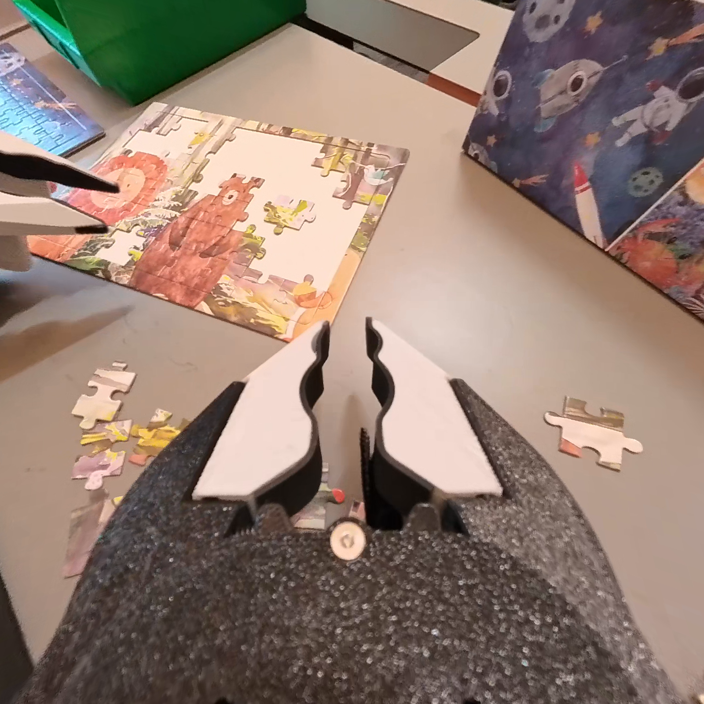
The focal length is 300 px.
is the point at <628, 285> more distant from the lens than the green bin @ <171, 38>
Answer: No
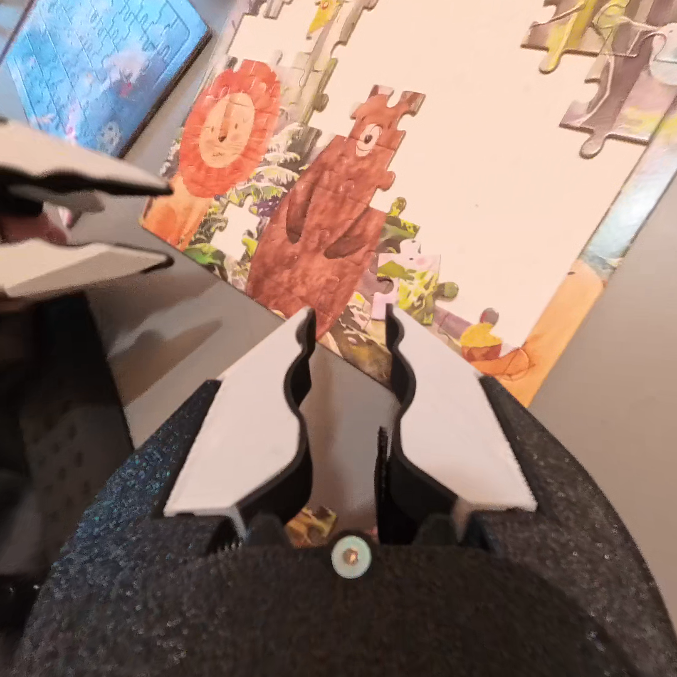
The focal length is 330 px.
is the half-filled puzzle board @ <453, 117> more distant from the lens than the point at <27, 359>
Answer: No
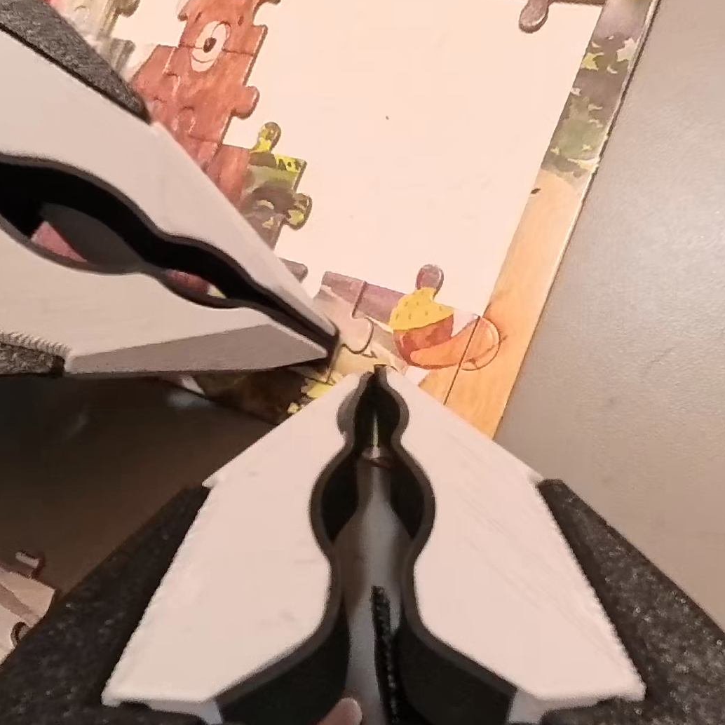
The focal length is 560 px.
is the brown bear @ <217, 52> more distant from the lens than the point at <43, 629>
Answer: Yes
